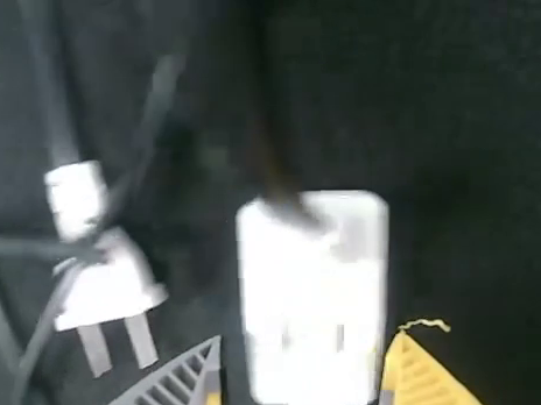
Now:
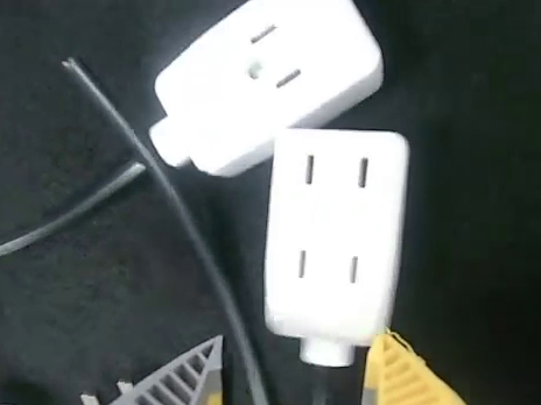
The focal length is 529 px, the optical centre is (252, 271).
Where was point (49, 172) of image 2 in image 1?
out of view
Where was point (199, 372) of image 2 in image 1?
on the gripper
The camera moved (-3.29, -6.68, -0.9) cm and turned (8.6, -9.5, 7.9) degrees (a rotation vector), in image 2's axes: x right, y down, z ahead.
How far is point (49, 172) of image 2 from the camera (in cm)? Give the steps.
Same point in image 1: out of view, so can't triangulate
Depth ≈ 16.3 cm
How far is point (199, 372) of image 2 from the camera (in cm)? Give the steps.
Same point in image 1: it moves with the camera, so can't triangulate
Depth ≈ 11.5 cm
